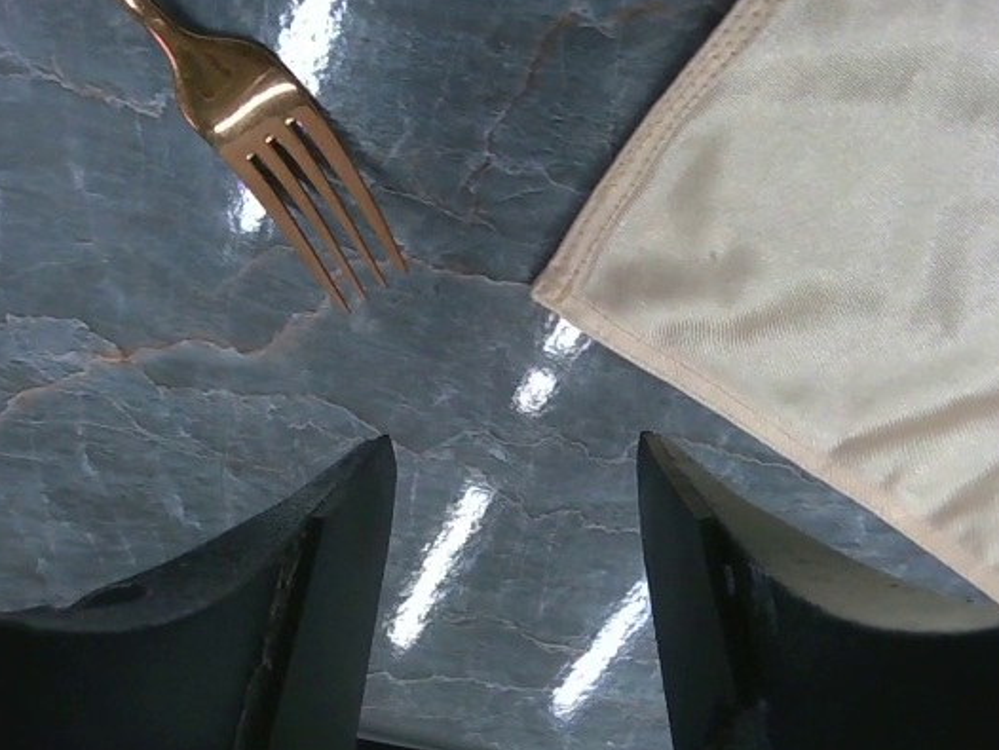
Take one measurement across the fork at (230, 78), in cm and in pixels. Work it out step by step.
Physical size ~ 2.2 cm
Edges: (185, 115), (266, 49)
Size in pixels = sqrt((266 - 185)**2 + (115 - 49)**2) = 104 px
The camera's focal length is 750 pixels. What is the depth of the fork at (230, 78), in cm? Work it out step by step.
Distance = focal length * physical size / size in pixels = 750 * 2.2 / 104 = 15.9 cm
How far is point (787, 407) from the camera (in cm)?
20.1
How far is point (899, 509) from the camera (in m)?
0.223
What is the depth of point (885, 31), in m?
0.152
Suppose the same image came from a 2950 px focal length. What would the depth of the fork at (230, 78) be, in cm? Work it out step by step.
Distance = focal length * physical size / size in pixels = 2950 * 2.2 / 104 = 62.4 cm
